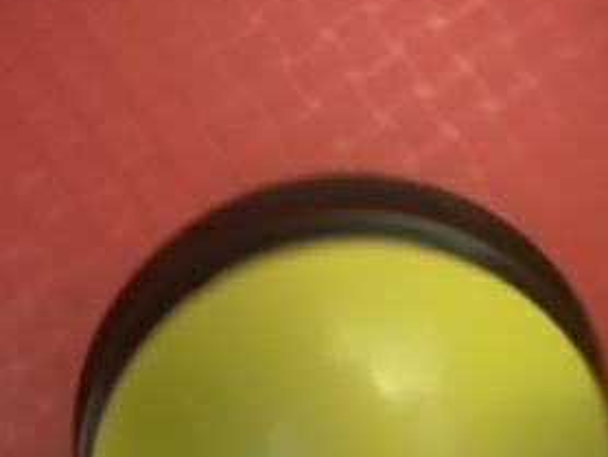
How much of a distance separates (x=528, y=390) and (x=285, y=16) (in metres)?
0.070

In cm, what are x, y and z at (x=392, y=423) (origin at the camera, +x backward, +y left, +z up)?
(-8.8, -1.1, -2.4)

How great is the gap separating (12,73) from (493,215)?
79mm

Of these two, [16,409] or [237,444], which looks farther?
[16,409]

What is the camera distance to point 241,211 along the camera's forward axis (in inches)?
4.21

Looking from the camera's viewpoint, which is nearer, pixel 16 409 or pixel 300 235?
pixel 300 235

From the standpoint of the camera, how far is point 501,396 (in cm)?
8.8

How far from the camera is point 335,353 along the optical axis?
3.46 inches

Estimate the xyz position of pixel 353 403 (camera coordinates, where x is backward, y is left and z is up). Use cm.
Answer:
(-8.8, -0.6, -2.1)

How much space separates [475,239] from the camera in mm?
96

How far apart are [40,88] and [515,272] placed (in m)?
0.080

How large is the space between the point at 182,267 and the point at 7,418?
0.152ft

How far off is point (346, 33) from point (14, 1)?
0.053 m

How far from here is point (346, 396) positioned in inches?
3.46

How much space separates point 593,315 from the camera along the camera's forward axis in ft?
0.395

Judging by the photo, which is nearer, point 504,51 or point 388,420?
point 388,420

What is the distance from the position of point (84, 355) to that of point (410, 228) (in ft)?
0.200

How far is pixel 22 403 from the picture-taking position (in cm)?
12.3

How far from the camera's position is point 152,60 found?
12.0 cm

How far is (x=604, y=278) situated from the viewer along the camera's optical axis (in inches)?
4.72

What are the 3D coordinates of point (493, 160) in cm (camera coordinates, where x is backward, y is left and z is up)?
(-11.9, -3.1, 1.2)
